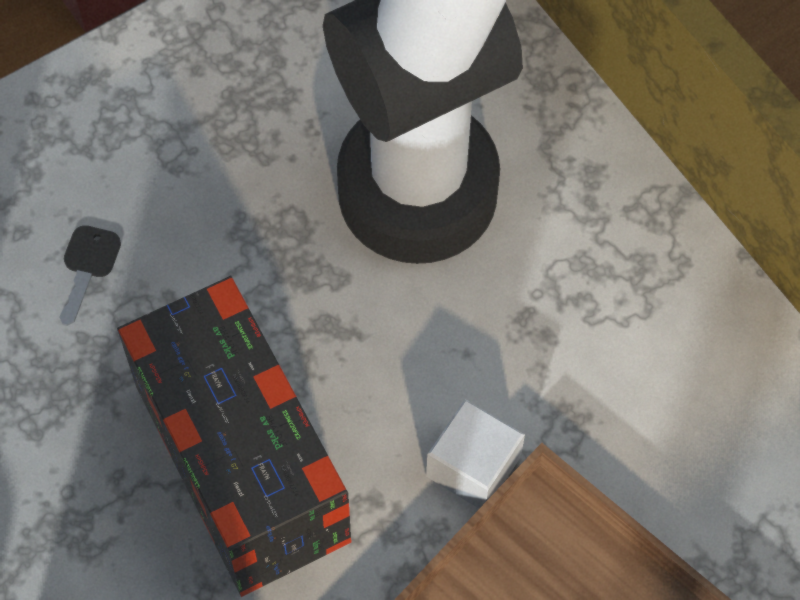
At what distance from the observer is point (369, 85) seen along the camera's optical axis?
84.0 centimetres

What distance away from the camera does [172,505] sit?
0.92m

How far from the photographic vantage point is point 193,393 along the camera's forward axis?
0.86 metres

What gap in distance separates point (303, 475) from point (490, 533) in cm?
11.6

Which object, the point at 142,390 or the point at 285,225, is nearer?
the point at 142,390

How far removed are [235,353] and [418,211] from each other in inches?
5.48

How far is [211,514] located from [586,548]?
0.637 feet

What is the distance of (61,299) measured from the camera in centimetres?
96.9

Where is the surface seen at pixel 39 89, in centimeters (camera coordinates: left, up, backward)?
(20.2, 11.8, -102.4)

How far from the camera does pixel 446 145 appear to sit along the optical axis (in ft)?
2.96

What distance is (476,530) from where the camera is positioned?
907mm

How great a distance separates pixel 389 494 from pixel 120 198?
0.22 metres

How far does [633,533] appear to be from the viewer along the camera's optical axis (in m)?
0.90

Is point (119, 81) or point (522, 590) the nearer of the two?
point (522, 590)

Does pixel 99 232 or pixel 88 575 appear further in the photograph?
pixel 99 232

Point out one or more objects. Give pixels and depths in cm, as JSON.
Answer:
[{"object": "key", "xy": [88, 263], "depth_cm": 97.5}]

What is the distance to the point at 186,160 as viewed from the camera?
1.00 meters

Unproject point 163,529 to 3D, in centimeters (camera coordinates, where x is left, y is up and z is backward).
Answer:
(11.8, -11.5, -91.5)
